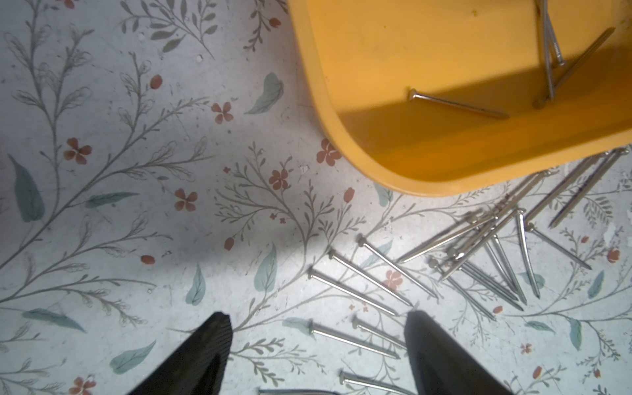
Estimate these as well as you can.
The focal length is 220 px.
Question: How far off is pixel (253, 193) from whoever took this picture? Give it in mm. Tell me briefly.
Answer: About 139 mm from the camera.

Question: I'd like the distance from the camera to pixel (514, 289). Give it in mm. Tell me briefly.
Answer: 169 mm or so.

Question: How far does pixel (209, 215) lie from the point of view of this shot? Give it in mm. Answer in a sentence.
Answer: Its depth is about 137 mm.

